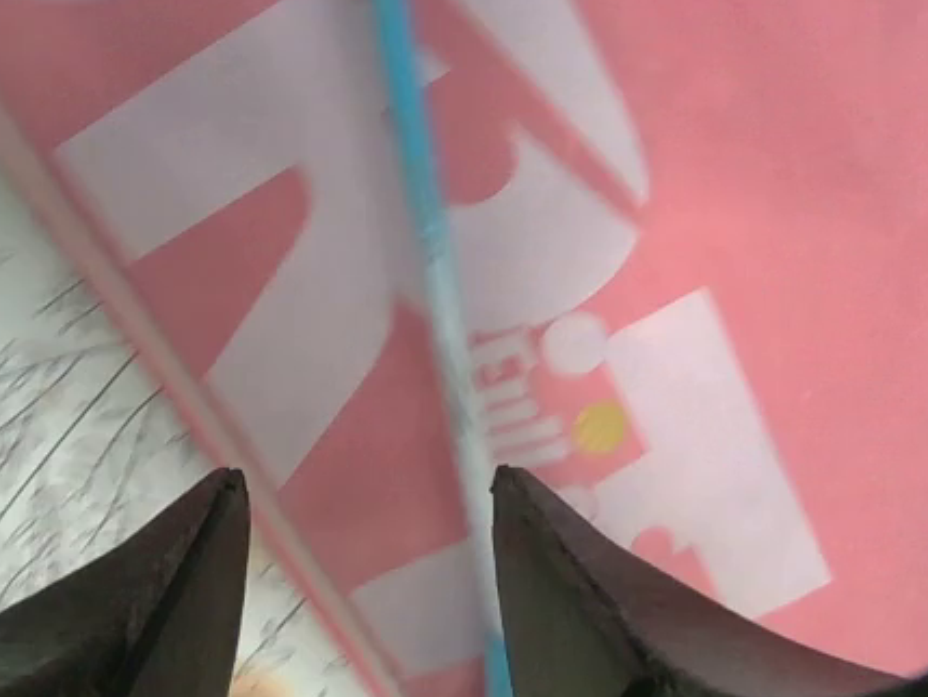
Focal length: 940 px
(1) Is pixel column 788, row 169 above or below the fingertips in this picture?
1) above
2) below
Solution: 1)
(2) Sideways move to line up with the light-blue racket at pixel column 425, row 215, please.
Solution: right 1.1 centimeters
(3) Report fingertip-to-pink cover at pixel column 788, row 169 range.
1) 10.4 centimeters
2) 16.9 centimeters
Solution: 1)
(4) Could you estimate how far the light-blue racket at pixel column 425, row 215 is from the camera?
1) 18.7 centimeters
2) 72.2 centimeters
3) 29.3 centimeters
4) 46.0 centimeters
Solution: 1)
